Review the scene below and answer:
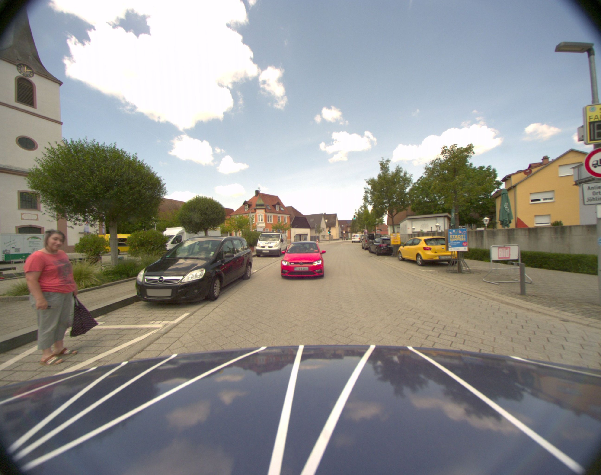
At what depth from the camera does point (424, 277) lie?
8.28 metres

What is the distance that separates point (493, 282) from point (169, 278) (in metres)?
9.52

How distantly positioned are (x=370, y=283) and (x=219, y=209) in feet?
35.6

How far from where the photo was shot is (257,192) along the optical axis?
174ft

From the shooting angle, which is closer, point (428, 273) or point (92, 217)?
point (92, 217)

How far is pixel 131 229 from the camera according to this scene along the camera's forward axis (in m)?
8.44

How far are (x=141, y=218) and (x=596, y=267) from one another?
1516 cm

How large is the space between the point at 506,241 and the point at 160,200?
52.1ft

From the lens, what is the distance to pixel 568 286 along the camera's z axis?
611cm

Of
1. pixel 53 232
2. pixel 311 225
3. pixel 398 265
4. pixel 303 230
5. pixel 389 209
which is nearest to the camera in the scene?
pixel 398 265

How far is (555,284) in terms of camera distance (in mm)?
6337

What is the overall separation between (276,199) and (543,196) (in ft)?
158

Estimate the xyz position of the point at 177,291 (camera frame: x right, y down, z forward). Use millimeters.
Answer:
(-2597, 1071, 4414)

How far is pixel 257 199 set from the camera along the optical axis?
52.4m

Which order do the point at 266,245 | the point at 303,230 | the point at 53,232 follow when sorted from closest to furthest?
the point at 266,245
the point at 53,232
the point at 303,230

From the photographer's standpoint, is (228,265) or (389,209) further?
(389,209)

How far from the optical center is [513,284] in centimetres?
653

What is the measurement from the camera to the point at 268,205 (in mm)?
52068

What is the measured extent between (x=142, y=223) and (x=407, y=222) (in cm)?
2374

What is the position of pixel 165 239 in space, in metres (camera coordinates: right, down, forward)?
(-7.52, -0.02, 11.62)

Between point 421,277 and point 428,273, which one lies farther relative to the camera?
point 428,273

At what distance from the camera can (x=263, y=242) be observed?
16.7 m

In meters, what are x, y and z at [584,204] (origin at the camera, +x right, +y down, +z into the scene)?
(5.24, -0.65, 3.91)
